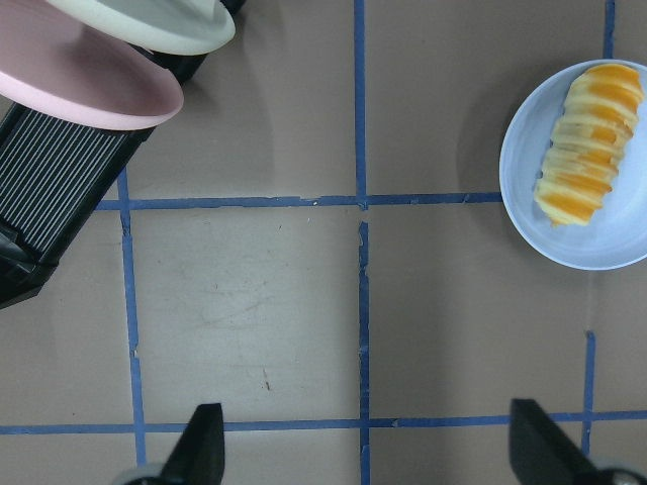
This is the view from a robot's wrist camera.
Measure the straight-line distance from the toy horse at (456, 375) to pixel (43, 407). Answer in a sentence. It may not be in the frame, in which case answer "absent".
absent
